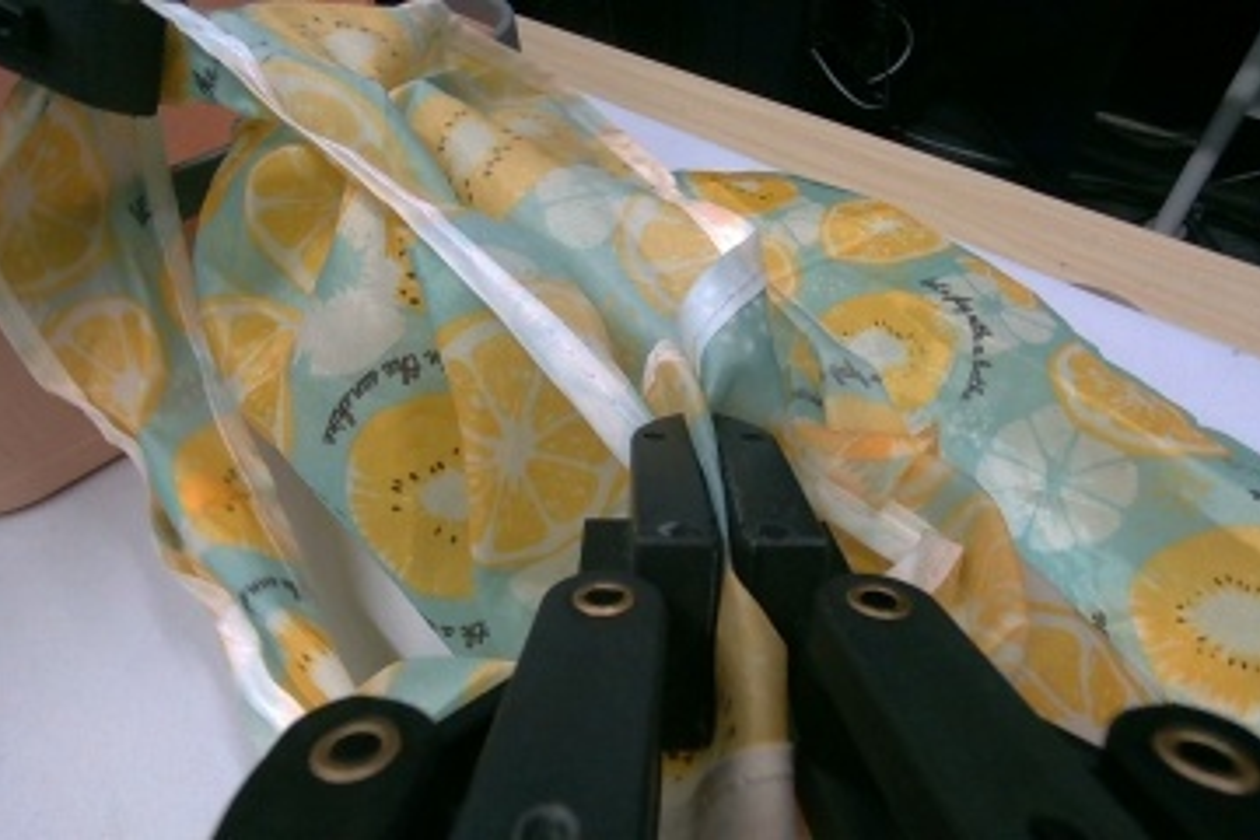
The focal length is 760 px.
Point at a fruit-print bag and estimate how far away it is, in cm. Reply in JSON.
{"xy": [463, 292], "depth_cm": 13.6}
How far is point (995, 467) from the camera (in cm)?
22.1
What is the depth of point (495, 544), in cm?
14.6
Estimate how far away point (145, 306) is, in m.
0.188
